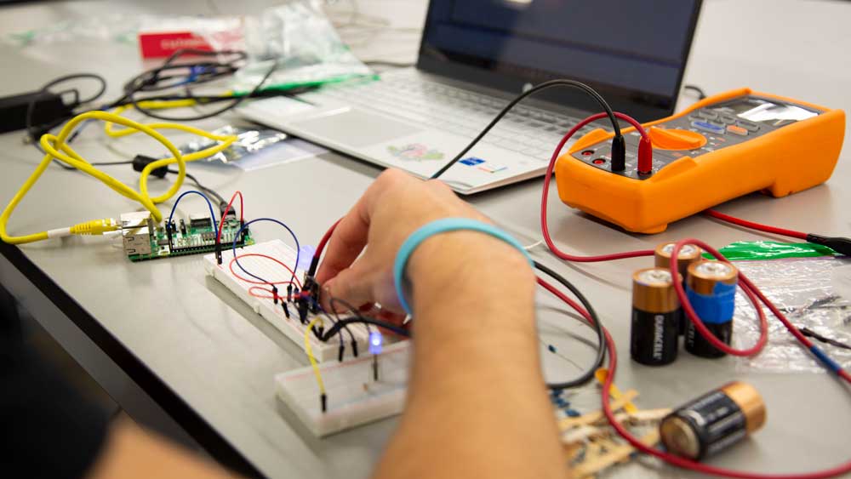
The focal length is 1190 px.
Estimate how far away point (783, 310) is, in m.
0.635
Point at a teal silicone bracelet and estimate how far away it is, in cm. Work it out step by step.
Location: (436, 230)
Edge pixels: (393, 265), (495, 226)
Span in pixels = √((495 − 393)² + (265 − 226)²) = 109 px
True span ≈ 5.2 cm
Distance from the camera = focal length × true span / span in pixels = 1190 × 5.2 / 109 = 56.8 cm
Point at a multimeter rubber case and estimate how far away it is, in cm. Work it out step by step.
Location: (703, 160)
Edge pixels: (560, 191), (843, 127)
Span in pixels = √((843 − 560)² + (191 − 127)²) = 290 px
True span ≈ 17.9 cm
Distance from the camera = focal length × true span / span in pixels = 1190 × 17.9 / 290 = 73.5 cm
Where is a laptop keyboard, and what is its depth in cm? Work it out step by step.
Location: (461, 112)
Edge pixels: (323, 89), (589, 130)
Span in pixels = √((589 − 323)² + (130 − 89)²) = 269 px
True span ≈ 20.6 cm
Distance from the camera = focal length × true span / span in pixels = 1190 × 20.6 / 269 = 91.1 cm
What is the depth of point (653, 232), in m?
0.716
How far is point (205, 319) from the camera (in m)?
0.640
